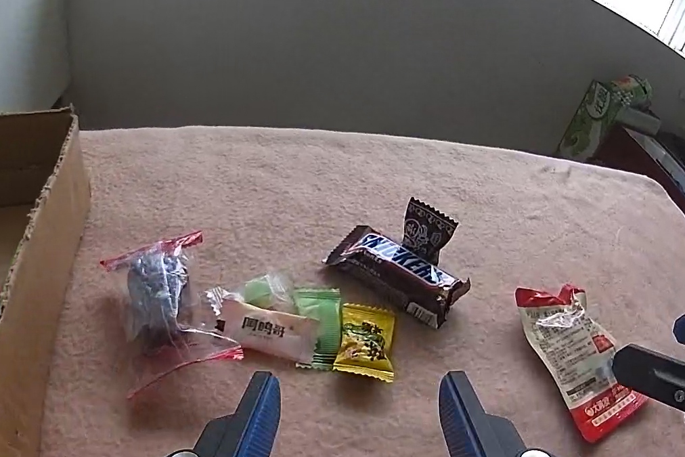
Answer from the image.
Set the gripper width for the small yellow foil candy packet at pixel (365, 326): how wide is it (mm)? 25 millimeters.
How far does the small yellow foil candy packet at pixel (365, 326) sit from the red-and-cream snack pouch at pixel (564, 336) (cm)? 12.1 centimeters.
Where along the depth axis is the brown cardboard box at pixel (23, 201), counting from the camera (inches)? 8.1 inches.
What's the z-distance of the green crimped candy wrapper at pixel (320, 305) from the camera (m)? 0.211 meters.
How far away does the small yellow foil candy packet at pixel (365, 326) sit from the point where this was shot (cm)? 20.8 centimeters.
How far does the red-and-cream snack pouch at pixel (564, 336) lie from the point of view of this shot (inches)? 8.9 inches.
